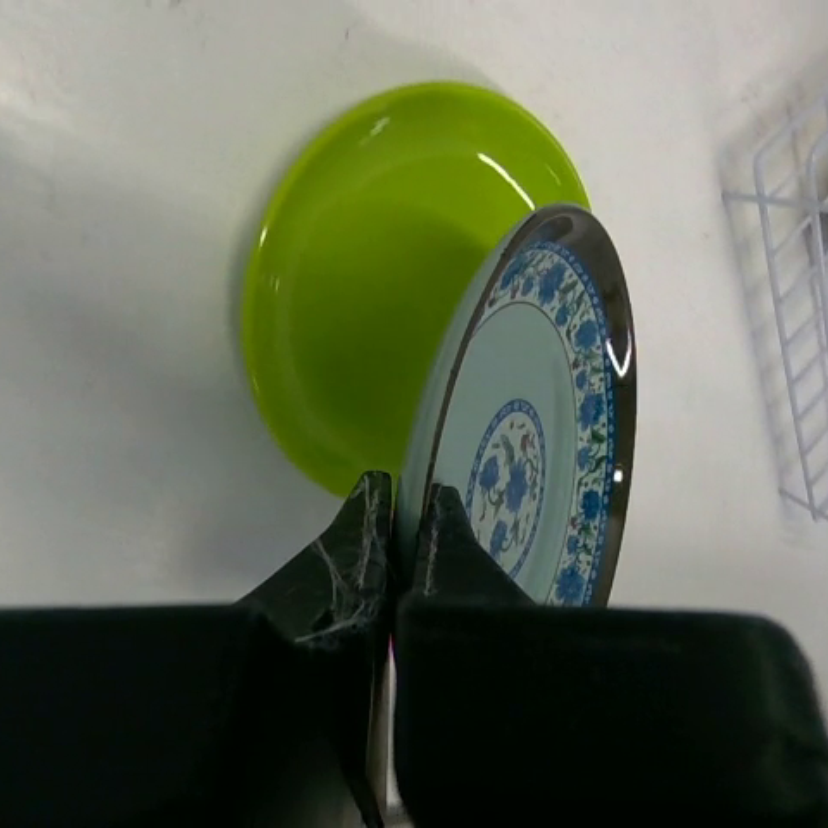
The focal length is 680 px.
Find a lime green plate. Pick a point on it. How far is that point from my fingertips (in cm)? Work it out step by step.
Where the fingertips would meet: at (412, 496), depth ≈ 14.9 cm
Lime green plate: at (392, 207), depth ≈ 22.7 cm
Forward = object depth - fingertip depth = 22.7 - 14.9 = 7.8 cm
Right of the fingertips ≈ -1.0 cm
Down from the fingertips ≈ -8.8 cm
Distance = √(forward² + right² + down²) = √(7.8² + (-1.0)² + (-8.8)²) = 11.8 cm
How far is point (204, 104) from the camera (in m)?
0.19
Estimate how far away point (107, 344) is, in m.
0.19
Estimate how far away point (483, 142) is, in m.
0.23
